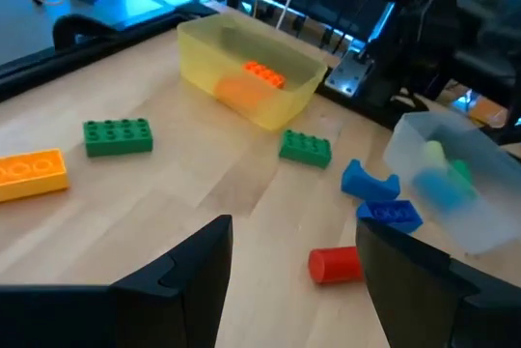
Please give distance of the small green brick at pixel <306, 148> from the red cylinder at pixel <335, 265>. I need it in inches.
Roughly 6.2in.
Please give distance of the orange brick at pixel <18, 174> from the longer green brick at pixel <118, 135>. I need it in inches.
Roughly 3.6in.
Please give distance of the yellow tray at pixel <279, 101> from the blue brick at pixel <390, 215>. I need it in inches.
Roughly 7.1in.
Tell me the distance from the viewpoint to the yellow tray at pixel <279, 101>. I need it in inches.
Its depth is about 14.9in.
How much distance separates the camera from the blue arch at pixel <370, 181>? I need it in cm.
Around 35.3cm.
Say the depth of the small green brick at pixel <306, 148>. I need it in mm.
About 379mm.
